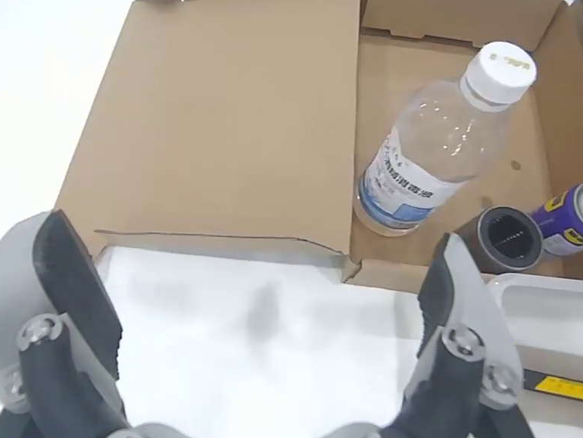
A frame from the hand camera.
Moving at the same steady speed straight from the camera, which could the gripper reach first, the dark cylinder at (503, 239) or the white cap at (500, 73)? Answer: the white cap
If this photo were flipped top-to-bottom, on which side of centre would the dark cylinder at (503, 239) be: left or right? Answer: right
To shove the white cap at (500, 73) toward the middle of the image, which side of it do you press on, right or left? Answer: right
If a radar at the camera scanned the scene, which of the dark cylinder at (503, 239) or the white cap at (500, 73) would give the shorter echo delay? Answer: the white cap
